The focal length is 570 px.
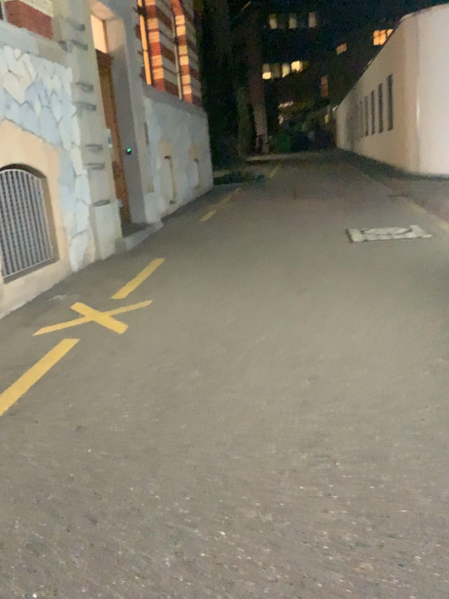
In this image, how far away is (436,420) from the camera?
9.75 ft

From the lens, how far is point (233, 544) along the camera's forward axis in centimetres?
218

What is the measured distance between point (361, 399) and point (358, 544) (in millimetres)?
1225

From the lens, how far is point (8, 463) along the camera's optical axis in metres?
2.87

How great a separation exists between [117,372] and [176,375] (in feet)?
1.37

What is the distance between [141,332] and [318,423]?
1.99 m

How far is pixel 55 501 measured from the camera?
2.53 m

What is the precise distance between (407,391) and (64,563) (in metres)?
2.08

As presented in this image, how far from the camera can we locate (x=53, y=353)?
428 cm

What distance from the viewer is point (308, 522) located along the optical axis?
2.27 metres

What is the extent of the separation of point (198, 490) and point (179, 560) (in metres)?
0.43

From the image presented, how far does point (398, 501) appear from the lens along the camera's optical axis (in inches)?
92.9

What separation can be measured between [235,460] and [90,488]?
678mm

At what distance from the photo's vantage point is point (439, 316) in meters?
4.52

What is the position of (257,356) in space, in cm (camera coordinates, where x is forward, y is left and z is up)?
(400, -23, -40)

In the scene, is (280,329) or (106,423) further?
(280,329)

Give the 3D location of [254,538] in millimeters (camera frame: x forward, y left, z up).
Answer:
(2197, -114, -915)

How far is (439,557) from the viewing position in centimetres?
205

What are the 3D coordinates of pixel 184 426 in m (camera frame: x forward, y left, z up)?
(3.11, 0.22, -0.69)
